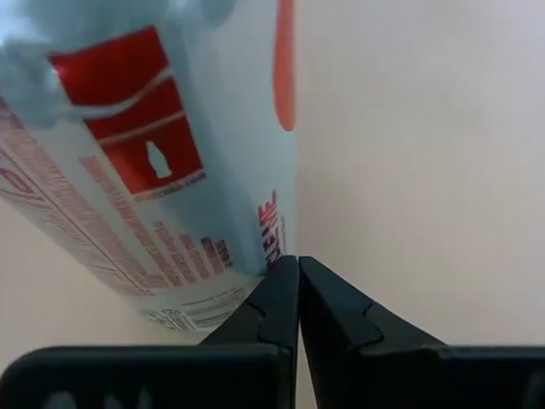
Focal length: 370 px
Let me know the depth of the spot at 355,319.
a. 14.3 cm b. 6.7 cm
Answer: b
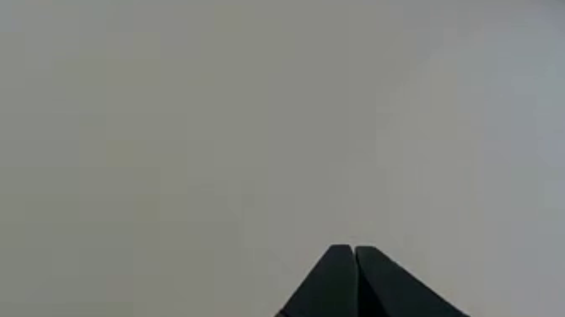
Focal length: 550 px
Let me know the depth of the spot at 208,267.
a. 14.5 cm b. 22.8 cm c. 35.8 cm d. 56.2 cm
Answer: b
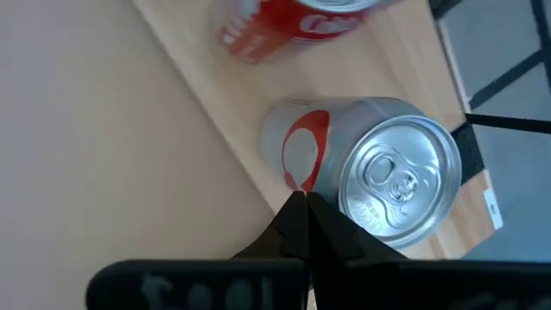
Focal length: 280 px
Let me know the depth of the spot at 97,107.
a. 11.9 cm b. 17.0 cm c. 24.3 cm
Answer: b
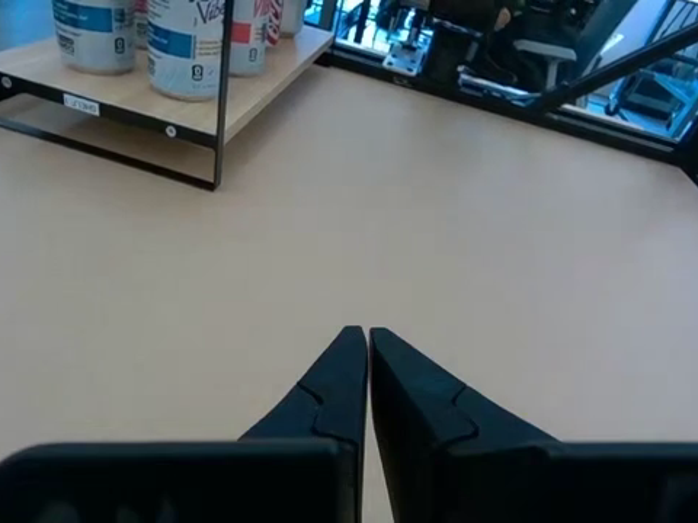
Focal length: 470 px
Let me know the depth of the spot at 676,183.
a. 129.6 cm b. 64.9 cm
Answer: b
